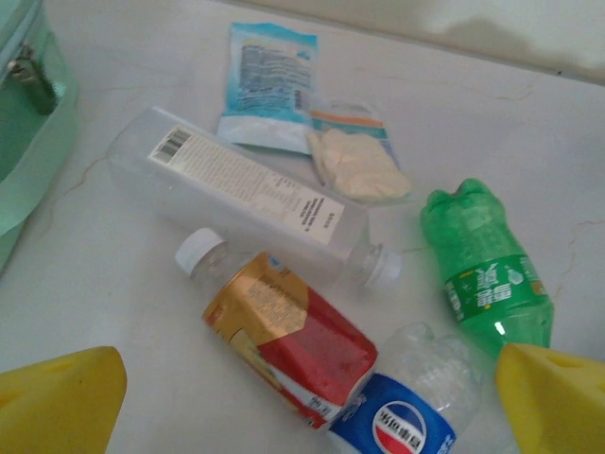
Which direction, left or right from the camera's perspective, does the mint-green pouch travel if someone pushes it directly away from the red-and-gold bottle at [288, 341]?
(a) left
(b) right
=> a
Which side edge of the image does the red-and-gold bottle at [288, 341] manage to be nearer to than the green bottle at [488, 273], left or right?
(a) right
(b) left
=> b
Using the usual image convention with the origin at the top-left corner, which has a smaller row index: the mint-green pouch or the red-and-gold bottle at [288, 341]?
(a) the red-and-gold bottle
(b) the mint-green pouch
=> b
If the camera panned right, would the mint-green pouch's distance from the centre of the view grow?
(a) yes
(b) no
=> a
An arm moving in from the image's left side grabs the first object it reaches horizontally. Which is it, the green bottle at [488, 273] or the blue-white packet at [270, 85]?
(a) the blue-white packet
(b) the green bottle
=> a
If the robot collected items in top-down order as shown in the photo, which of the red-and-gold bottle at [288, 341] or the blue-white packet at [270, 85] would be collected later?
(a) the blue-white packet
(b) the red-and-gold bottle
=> b
